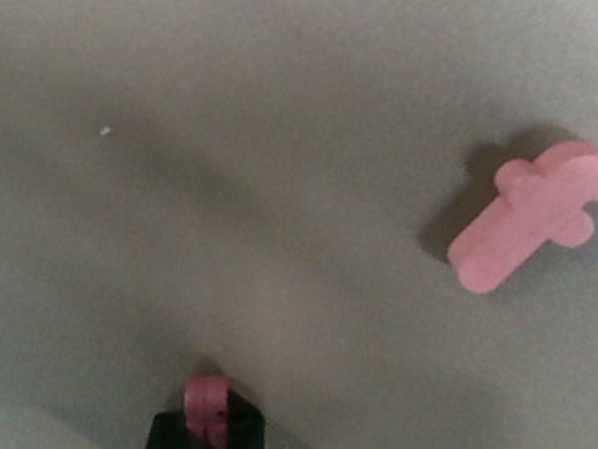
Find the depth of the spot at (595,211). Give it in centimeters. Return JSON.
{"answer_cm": 13.8}
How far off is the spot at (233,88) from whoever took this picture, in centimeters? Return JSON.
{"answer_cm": 12.9}
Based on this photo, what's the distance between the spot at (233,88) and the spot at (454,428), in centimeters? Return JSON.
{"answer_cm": 8.2}
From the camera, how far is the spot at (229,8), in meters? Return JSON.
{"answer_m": 0.123}
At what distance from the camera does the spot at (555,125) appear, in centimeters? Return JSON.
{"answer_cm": 13.2}
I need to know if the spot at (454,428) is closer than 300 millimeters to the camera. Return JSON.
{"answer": true}
